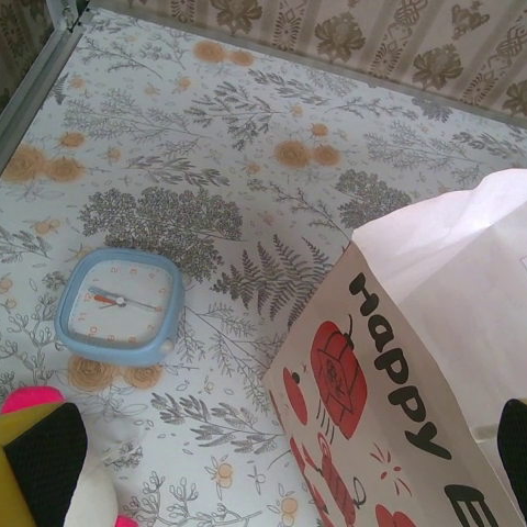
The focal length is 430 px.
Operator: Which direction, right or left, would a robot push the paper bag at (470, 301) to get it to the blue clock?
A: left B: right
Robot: A
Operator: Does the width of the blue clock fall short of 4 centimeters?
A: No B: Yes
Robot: A
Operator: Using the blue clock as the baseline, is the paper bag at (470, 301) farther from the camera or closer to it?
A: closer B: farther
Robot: A
